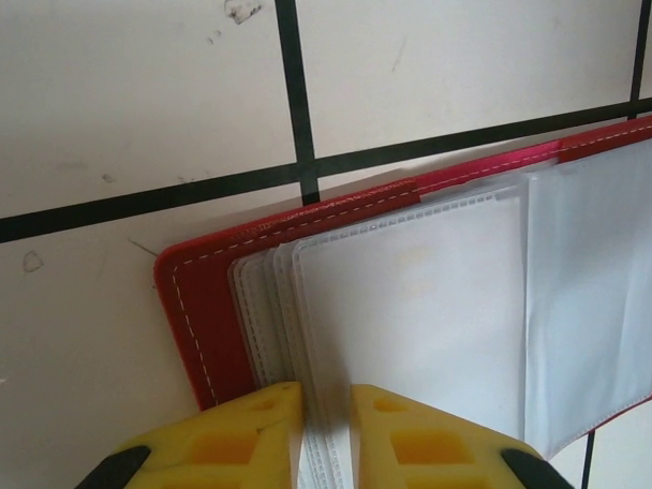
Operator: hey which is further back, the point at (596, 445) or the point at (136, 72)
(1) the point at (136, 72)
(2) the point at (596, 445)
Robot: 2
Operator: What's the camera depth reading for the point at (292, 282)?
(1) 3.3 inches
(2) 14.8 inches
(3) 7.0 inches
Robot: 1
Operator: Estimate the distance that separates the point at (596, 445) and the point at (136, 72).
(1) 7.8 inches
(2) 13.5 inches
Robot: 1
